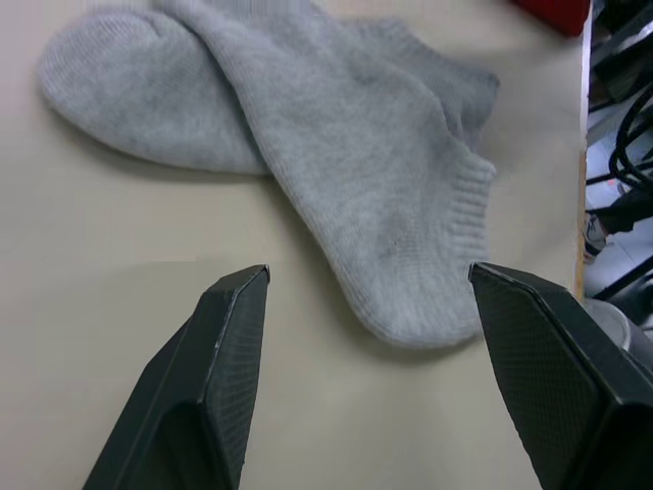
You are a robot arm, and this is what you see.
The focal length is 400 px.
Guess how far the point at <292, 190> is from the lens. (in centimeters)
12.7 cm

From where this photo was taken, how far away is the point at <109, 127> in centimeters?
11.1 cm

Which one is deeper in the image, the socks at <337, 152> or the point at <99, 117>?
the socks at <337, 152>

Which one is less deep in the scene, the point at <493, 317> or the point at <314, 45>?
the point at <493, 317>

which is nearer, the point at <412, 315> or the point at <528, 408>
the point at <528, 408>

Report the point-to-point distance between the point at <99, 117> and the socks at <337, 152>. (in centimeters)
7.4 cm

